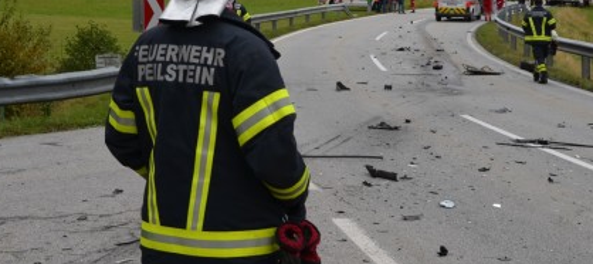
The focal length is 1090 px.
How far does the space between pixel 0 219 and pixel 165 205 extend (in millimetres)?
5204

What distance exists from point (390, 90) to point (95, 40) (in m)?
6.08

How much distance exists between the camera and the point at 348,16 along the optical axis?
168ft

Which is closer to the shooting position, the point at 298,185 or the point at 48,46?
the point at 298,185

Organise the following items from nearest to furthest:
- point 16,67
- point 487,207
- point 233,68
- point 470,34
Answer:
point 233,68
point 487,207
point 16,67
point 470,34

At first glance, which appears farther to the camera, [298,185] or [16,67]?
[16,67]

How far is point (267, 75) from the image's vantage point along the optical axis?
3256 mm

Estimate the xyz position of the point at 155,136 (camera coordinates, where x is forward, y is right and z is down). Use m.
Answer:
(3.46, -0.45, 0.02)

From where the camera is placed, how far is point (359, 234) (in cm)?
773

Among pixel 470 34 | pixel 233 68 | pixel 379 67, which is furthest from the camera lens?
pixel 470 34

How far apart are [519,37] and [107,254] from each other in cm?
2292

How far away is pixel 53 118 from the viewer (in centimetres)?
1472

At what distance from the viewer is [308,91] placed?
1871 centimetres

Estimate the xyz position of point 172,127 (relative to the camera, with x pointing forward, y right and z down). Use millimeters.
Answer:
(3360, -381, -15)

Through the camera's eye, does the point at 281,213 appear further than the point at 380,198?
No

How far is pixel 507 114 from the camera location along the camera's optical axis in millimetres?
15604

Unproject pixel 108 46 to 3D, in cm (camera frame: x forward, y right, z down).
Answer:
(2129, -366, -167)

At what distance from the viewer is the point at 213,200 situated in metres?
3.31

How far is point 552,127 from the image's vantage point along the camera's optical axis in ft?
46.5

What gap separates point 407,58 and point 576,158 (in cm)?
1480

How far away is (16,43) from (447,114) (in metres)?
6.75

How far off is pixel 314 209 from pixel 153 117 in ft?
17.2

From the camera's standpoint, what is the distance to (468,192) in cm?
945
